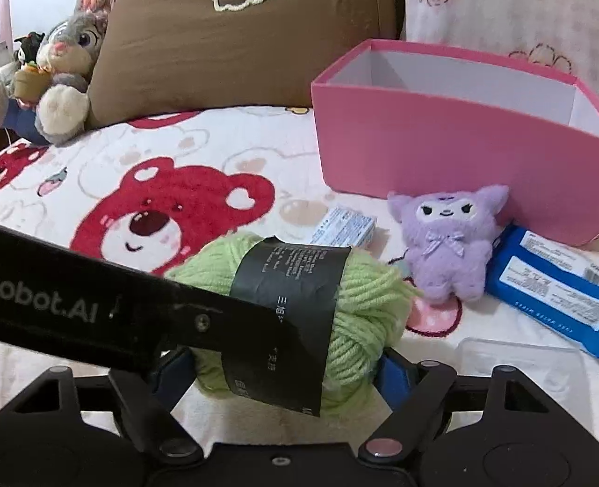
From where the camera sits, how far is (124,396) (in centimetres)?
6.8

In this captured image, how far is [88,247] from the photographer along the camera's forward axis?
12.85 inches

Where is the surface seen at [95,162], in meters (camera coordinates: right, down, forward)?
(-0.335, -0.141, 0.496)

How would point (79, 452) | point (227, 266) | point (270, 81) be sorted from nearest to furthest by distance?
point (79, 452) < point (227, 266) < point (270, 81)

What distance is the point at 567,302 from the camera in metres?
0.190

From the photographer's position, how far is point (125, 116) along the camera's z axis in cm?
59.3

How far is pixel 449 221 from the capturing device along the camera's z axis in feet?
0.789

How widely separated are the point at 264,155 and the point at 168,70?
28.7 cm

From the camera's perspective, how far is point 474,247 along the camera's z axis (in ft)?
0.743

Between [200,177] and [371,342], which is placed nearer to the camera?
[371,342]

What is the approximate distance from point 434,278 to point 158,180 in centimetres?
34.1

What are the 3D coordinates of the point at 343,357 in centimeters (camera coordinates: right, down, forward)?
(1.5, 3.8, 11.1)

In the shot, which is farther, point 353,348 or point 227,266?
point 227,266

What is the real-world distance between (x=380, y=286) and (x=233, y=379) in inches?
2.50

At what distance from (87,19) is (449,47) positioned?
0.775 meters

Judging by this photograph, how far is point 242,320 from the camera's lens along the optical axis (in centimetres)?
10.0

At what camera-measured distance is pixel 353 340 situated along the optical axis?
0.112 meters

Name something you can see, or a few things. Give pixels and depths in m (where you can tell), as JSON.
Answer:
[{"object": "clear plastic lid", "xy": [522, 360]}, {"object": "grey rabbit plush", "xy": [53, 70], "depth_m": 0.566}, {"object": "brown pillow", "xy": [235, 28], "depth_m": 0.451}]
